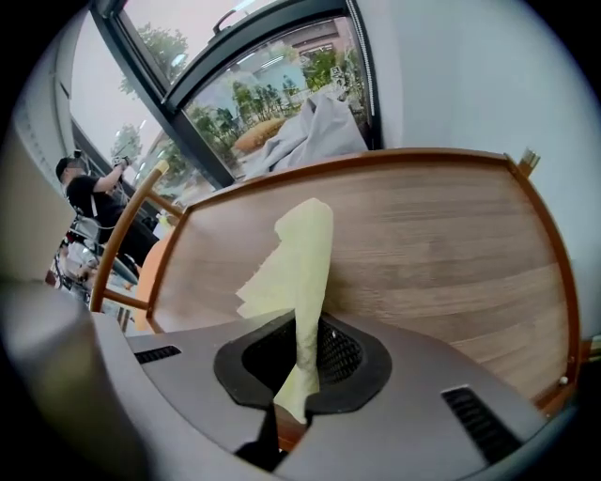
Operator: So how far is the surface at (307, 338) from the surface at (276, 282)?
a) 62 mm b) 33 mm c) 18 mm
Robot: a) 62 mm
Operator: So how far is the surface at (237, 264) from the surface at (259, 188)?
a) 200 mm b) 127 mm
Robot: b) 127 mm
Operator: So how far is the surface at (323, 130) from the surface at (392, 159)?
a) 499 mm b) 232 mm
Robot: b) 232 mm
